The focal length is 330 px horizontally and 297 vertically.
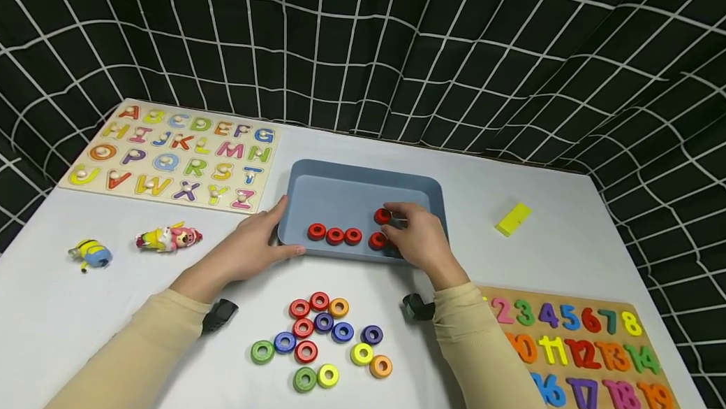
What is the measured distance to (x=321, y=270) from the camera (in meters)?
0.504

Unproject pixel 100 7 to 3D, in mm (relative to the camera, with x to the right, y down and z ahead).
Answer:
(-395, -329, 477)

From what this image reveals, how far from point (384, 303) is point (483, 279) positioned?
185 millimetres

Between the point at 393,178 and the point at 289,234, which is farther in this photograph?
the point at 393,178

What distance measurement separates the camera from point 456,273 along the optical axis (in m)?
0.419

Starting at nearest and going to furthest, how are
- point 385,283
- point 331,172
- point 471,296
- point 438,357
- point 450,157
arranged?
point 471,296
point 438,357
point 385,283
point 331,172
point 450,157

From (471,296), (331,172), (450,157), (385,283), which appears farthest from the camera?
(450,157)

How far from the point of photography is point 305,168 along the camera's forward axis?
23.47 inches

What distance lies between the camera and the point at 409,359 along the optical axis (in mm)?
461

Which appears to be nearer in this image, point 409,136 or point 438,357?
point 438,357

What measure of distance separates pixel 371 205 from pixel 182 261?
312 mm

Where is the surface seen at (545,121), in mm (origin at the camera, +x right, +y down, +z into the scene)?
(358, -181, 659)

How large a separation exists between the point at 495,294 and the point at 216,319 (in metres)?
0.408

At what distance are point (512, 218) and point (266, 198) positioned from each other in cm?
45.1

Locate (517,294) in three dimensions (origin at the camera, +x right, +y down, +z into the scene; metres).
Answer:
(0.245, 0.158, 0.541)

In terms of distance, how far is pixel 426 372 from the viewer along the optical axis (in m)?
0.458

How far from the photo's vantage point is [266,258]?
42.5cm

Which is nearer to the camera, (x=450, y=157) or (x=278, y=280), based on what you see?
(x=278, y=280)

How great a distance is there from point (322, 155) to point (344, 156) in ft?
0.134

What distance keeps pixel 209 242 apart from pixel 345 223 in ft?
0.701

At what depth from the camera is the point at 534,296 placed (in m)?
0.546

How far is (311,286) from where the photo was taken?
48.7 cm

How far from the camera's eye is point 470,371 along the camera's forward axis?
1.254 feet
